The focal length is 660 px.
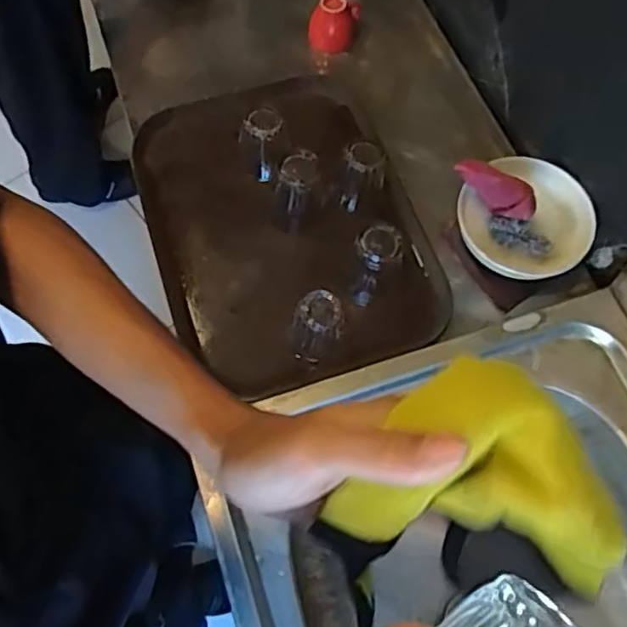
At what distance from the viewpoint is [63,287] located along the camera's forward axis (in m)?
0.374

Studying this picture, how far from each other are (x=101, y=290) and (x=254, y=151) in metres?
0.496

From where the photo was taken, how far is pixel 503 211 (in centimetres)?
72.8

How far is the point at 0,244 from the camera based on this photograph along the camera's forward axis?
0.388 meters

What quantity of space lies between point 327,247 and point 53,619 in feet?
1.603

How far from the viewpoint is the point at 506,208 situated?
725mm

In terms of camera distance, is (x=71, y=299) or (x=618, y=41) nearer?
(x=71, y=299)

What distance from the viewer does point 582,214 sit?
29.72 inches

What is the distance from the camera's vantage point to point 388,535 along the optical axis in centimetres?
25.3

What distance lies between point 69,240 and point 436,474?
0.903 feet

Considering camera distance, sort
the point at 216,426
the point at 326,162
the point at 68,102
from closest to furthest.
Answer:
the point at 216,426
the point at 326,162
the point at 68,102

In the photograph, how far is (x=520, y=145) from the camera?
2.673 feet

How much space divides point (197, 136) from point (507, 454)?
2.263 ft

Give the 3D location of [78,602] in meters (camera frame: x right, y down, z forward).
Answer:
(-0.155, 0.188, 0.442)

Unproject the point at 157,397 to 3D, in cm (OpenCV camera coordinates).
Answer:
(-7.5, 4.0, 31.7)

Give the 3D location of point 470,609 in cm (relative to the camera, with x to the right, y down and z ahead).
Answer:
(5.4, 10.3, 23.9)

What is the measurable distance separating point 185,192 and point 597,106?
486 millimetres

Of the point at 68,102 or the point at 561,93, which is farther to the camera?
the point at 68,102

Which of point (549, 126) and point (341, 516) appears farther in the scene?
point (549, 126)

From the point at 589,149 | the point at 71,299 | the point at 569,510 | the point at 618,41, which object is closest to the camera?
the point at 569,510

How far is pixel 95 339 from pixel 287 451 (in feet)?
0.513

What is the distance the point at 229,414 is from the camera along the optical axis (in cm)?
29.9

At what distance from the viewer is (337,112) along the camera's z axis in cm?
86.4
